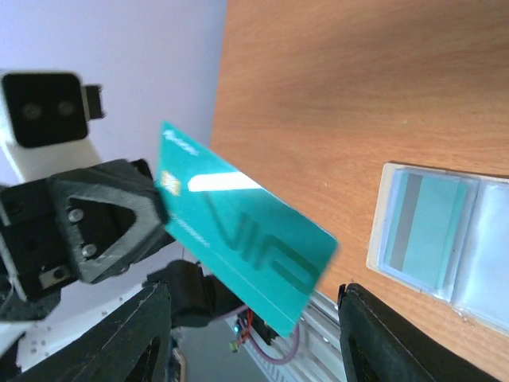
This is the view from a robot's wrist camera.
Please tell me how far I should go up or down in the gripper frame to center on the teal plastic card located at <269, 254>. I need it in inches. 0.1 in up.
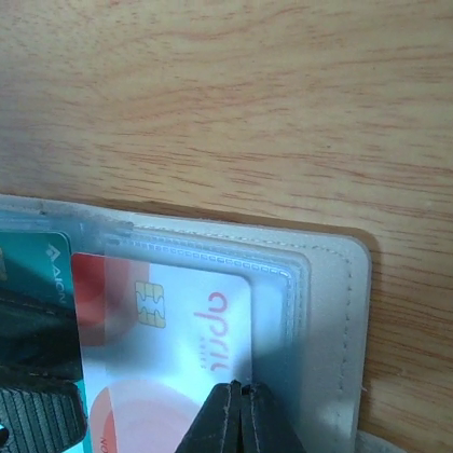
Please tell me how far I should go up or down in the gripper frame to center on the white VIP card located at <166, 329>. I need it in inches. 0.5 in up.
